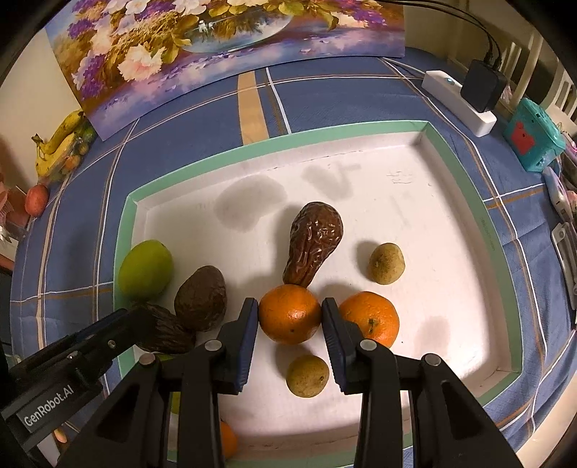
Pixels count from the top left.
Prompt: Tell me: pixel (x=303, y=226) or pixel (x=181, y=124), which is nearer the camera? Answer in JSON.
Response: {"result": "pixel (x=303, y=226)"}

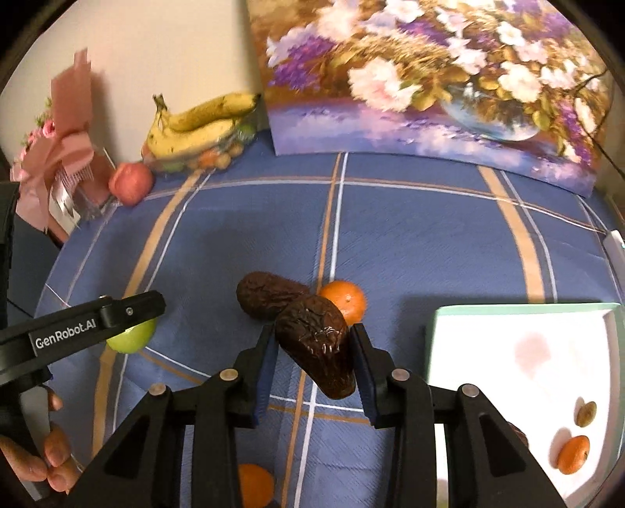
Prompt: Tell me: pixel (x=229, y=198) or pixel (x=163, y=358), which is nearer the camera? Answer in JSON.
Response: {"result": "pixel (x=163, y=358)"}

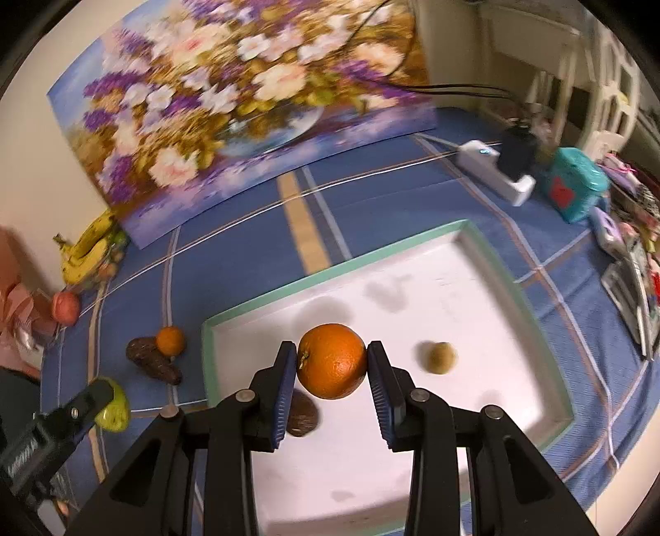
Prompt: Tell me: pixel (x=451, y=323) or pixel (x=345, y=495), which is nearer the camera? Answer in JSON.
Response: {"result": "pixel (x=345, y=495)"}

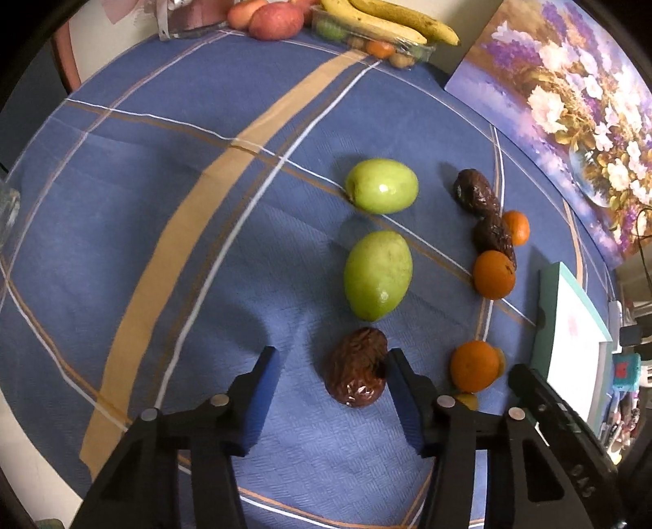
Prompt: Tell me: pixel (x=239, y=161) or pixel (x=367, y=398), which is nearer the camera? Answer in JSON.
Response: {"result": "pixel (x=367, y=398)"}

